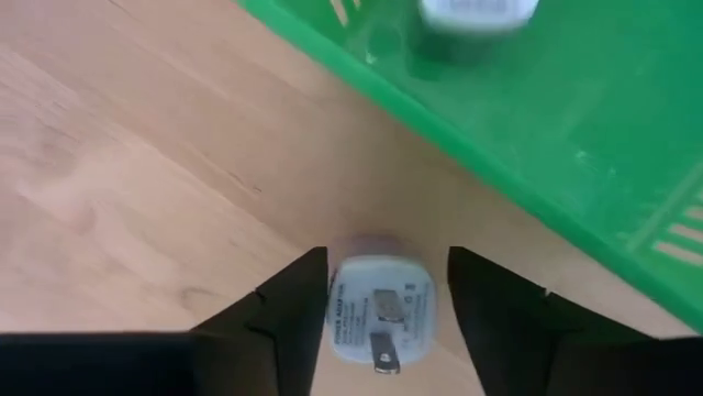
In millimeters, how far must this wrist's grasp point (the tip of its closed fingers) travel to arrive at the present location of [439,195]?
34

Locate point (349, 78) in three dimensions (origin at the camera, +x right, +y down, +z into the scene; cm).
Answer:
(-0.1, -4.3, 12.5)

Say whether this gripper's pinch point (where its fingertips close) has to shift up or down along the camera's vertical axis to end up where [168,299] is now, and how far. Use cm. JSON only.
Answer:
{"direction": "down", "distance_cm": 2.1}

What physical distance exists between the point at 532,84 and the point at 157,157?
138 mm

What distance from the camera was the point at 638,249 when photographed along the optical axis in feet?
0.40

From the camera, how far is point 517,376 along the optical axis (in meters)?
0.07

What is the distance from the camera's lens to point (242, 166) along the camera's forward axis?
0.13m

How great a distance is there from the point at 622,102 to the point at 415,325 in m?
0.10

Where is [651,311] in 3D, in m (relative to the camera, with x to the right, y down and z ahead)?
(0.107, 0.040, 0.126)

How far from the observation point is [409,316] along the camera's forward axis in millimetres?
104

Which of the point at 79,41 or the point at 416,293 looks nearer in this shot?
the point at 416,293

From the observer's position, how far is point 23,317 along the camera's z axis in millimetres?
145

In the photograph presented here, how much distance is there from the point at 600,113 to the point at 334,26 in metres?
0.10

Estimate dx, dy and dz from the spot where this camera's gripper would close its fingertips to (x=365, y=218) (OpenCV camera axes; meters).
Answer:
(-0.006, -0.012, 0.021)

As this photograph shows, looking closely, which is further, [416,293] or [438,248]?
[438,248]

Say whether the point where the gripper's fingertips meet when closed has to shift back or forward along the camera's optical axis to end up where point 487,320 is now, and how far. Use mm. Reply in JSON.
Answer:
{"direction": "back", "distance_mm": 29}

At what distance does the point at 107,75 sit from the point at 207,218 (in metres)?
0.07

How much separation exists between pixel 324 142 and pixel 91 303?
0.376 feet

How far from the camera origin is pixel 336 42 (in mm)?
124

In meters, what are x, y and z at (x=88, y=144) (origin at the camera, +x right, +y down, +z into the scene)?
(-0.102, -0.021, 0.136)

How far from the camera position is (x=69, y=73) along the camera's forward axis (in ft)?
0.44

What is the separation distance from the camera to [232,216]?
0.440 feet

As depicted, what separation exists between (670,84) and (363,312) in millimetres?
125

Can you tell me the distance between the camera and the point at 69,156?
0.14 meters

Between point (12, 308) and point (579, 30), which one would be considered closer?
point (579, 30)
